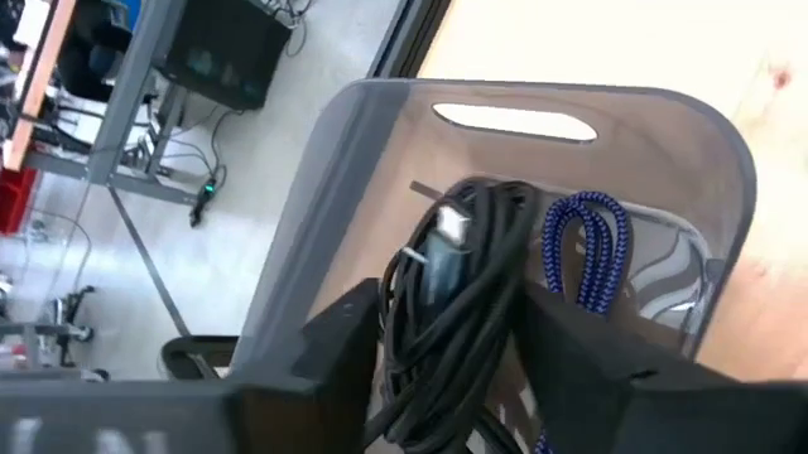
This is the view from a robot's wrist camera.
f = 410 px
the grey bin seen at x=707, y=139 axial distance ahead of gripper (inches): 2.3
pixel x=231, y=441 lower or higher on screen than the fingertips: lower
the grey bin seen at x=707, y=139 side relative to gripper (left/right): right
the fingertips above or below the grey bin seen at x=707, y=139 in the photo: below
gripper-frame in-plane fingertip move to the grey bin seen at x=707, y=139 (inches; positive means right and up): [4.0, 1.4]
